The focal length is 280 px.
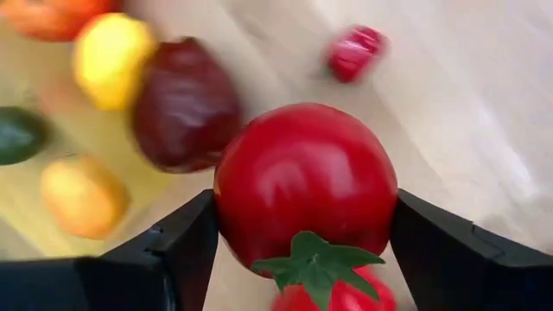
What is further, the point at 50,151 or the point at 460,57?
the point at 50,151

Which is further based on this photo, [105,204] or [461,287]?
[105,204]

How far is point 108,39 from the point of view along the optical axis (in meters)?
0.188

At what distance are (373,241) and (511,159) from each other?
0.533ft

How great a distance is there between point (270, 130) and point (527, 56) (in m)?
0.182

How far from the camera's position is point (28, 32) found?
192 mm

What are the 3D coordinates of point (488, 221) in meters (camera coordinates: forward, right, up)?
(0.205, 0.157, -0.048)

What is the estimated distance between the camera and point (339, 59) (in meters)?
0.171

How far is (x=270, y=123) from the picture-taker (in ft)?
0.305

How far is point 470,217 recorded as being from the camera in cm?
20.7

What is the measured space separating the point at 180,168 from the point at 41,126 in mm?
181

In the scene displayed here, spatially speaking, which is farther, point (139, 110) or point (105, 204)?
point (105, 204)

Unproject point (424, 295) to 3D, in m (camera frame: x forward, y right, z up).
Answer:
(0.083, 0.044, -0.042)

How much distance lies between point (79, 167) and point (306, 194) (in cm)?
22.4

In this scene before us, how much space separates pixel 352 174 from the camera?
84 mm

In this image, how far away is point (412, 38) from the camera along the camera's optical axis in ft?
0.597

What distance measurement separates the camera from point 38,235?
335 millimetres

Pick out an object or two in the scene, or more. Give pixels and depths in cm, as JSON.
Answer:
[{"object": "red tomato", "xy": [304, 187], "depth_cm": 8.4}]
